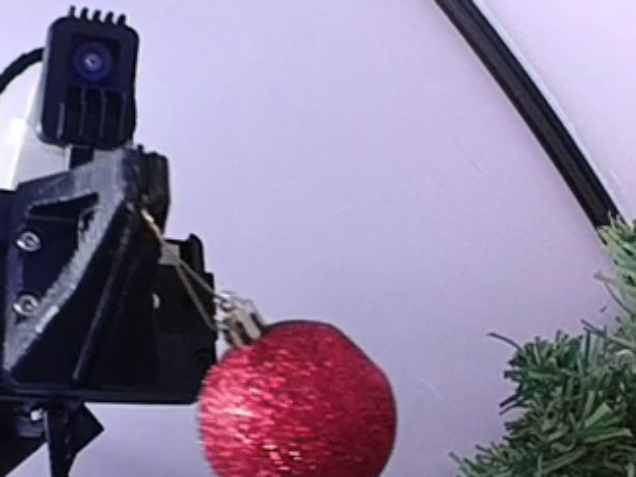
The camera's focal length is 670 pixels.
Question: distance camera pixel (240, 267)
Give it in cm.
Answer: 72.4 cm

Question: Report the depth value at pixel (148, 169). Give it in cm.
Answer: 15.5 cm

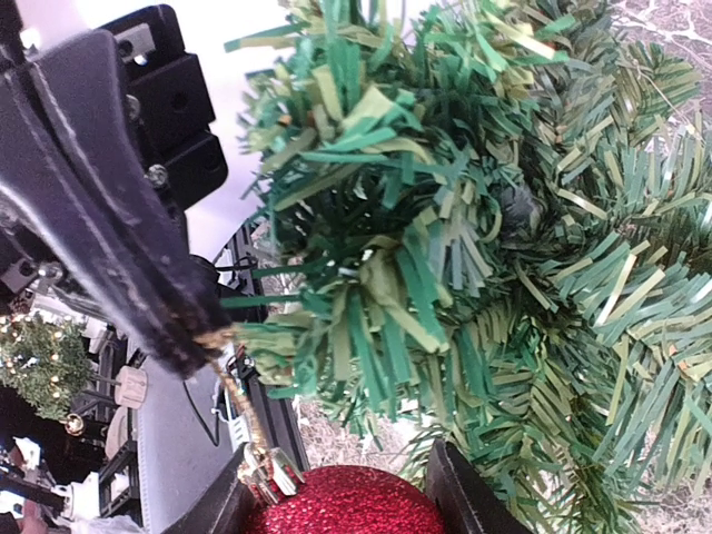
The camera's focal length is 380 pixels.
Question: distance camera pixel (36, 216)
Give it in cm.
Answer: 4.4 cm

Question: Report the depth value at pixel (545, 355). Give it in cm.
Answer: 10.9 cm

